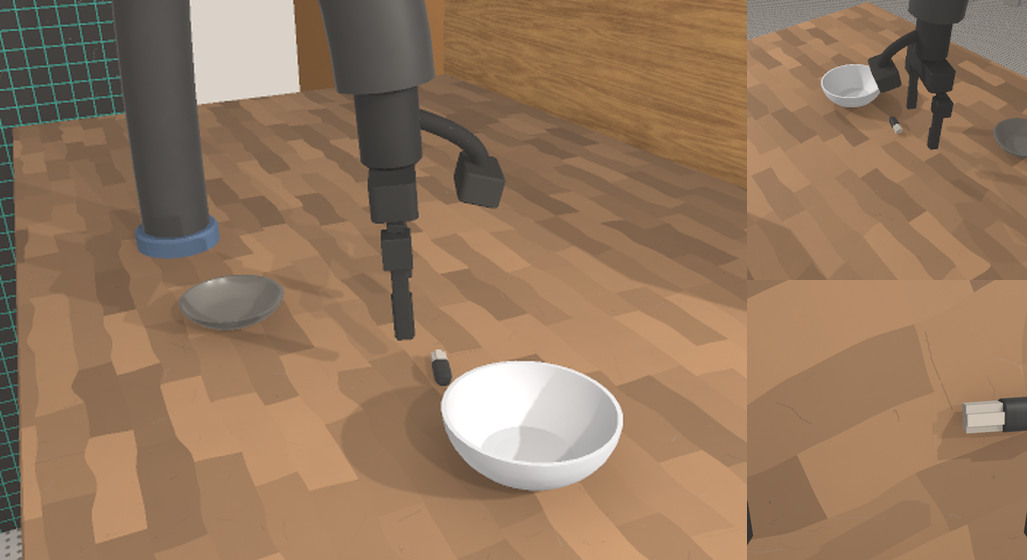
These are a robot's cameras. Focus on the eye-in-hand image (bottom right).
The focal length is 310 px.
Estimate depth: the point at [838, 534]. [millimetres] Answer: 147 millimetres.
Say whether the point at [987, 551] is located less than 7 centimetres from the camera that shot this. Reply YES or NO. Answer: NO.
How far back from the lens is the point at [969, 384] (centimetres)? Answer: 12.9 centimetres.
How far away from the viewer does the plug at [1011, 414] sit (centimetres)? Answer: 11.9 centimetres.
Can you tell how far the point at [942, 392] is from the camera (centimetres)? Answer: 13.0 centimetres.
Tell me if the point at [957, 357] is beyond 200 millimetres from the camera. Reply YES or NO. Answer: NO.
